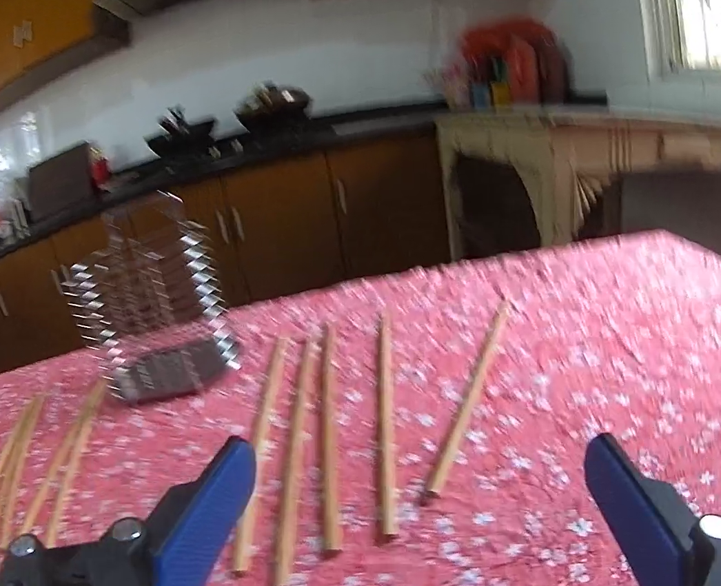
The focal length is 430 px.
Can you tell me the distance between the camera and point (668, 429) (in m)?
0.21

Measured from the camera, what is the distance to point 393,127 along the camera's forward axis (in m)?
1.41

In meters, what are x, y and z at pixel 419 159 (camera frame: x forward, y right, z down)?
(1.455, 0.200, -0.479)

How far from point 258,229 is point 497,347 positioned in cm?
125.0

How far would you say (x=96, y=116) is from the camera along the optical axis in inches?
65.32

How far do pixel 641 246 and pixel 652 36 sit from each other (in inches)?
49.43

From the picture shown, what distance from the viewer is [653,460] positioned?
0.636 ft

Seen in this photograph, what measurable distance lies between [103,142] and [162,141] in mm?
587

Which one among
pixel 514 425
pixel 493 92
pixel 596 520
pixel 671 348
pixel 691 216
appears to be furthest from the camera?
pixel 493 92

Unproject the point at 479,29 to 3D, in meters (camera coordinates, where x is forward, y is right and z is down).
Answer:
(1.712, 0.520, -1.290)

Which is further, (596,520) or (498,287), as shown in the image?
(498,287)

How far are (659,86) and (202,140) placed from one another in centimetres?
173.2

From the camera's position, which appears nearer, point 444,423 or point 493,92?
point 444,423

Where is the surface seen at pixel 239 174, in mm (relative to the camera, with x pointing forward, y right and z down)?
(1382, -422, -409)

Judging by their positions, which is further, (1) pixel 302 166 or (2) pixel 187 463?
(1) pixel 302 166

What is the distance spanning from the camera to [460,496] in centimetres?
21.2

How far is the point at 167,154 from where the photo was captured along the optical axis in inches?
59.95

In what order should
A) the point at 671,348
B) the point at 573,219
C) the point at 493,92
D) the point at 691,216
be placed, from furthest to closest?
1. the point at 493,92
2. the point at 691,216
3. the point at 573,219
4. the point at 671,348

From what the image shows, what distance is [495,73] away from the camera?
1742 mm

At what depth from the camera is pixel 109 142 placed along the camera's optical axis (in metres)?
1.72

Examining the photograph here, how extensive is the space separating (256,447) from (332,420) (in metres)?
0.06

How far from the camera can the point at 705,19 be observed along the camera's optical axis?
0.93 meters

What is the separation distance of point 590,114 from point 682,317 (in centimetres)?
51.5
